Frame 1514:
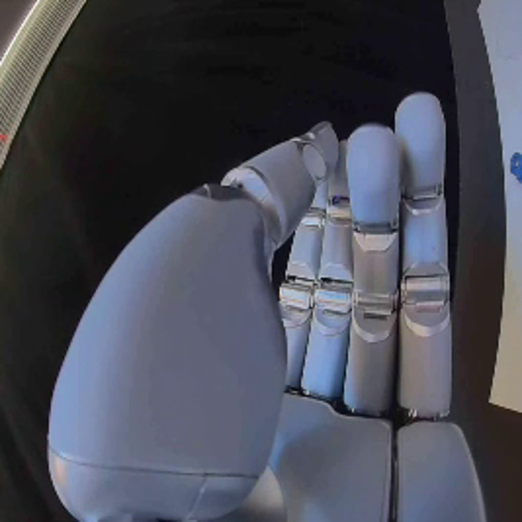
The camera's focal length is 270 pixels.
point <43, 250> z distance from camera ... 58 cm
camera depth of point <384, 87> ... 49 cm
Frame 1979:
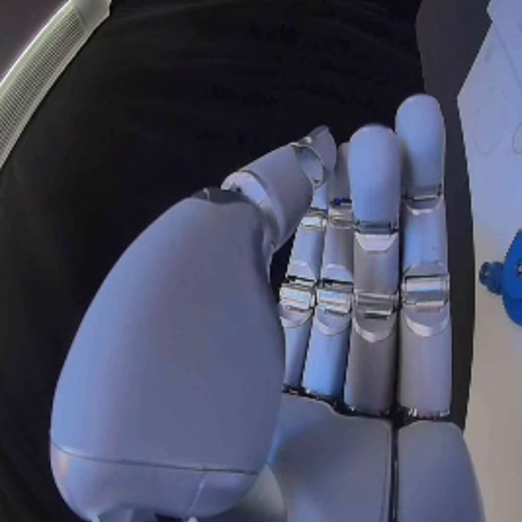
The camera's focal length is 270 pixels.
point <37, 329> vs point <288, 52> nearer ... point <37, 329>
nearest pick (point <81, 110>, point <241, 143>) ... point <241, 143>
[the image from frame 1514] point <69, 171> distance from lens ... 62 cm
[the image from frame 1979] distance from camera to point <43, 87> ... 80 cm
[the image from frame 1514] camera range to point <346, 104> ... 50 cm
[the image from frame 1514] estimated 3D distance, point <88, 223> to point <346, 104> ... 64 cm
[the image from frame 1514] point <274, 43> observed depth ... 56 cm
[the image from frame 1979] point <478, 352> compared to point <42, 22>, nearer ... point <478, 352>
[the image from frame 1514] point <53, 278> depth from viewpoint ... 56 cm
